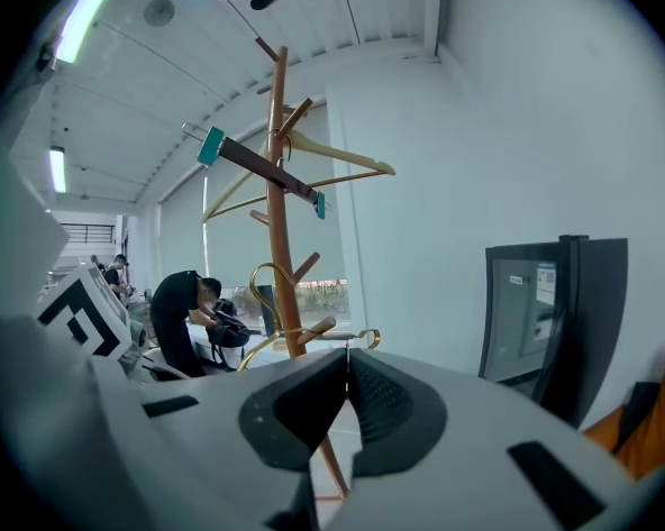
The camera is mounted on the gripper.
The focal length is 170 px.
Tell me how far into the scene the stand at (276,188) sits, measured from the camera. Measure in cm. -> around 28.6cm
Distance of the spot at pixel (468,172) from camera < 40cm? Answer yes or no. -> no
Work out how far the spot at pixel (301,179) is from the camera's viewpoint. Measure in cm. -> around 135.4cm
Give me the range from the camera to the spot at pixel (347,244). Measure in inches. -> around 40.8in
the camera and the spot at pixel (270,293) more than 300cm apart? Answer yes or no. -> no
